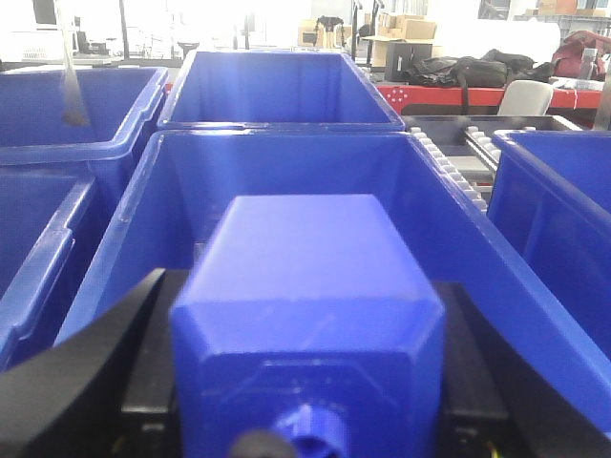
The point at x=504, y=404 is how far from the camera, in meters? Close to 0.073m.
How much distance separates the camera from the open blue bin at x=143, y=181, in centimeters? 49.1cm, roughly.
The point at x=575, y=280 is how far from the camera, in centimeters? It's roughly 50.9cm from the lens.
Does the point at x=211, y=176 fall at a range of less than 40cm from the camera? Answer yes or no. No
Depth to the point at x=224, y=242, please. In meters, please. About 0.097m from the camera.
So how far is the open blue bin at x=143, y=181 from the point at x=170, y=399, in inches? About 17.3in.
